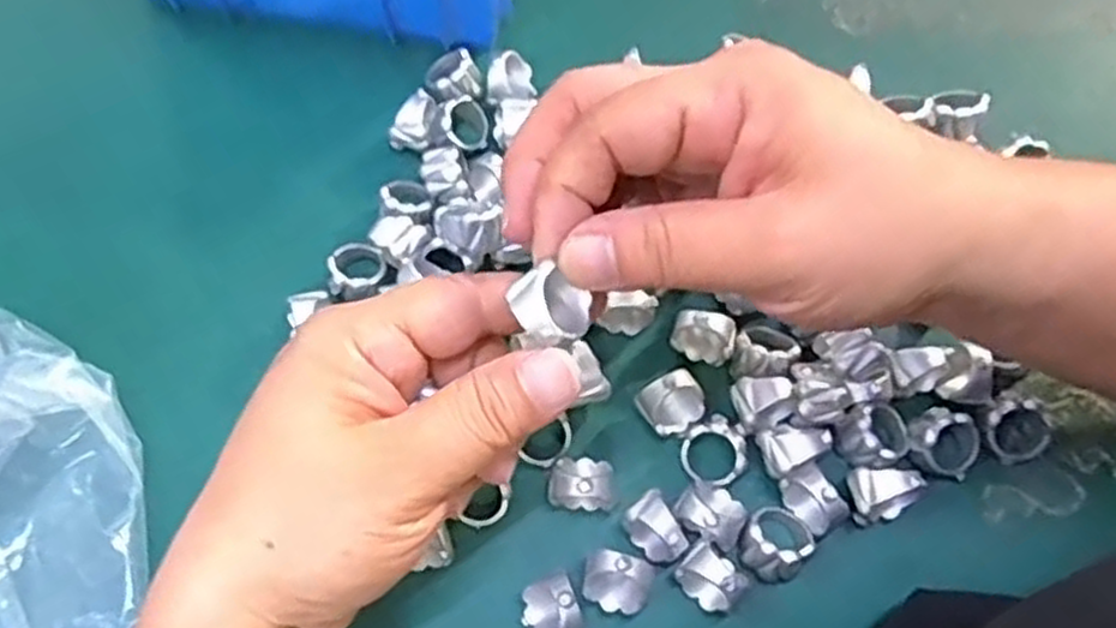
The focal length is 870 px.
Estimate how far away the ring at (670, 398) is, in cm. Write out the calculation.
Endpoints: (646, 421), (698, 382)
Physical size ~ 2.2 cm
Apparent size = sqrt((698 - 646)**2 + (421 - 382)**2) = 65 px
Depth = focal length * physical size / apparent size = 870 * 2.2 / 65 = 29.4 cm
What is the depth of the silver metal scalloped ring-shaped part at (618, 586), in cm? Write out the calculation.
Endpoints: (583, 573), (649, 594)
Physical size ~ 2.2 cm
Apparent size = sqrt((649 - 583)**2 + (594 - 573)**2) = 69 px
Depth = focal length * physical size / apparent size = 870 * 2.2 / 69 = 27.7 cm
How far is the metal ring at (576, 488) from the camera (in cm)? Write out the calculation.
Endpoints: (547, 484), (613, 484)
Physical size ~ 2.2 cm
Apparent size = 613 - 547 = 66 px
Depth = focal length * physical size / apparent size = 870 * 2.2 / 66 = 29.0 cm
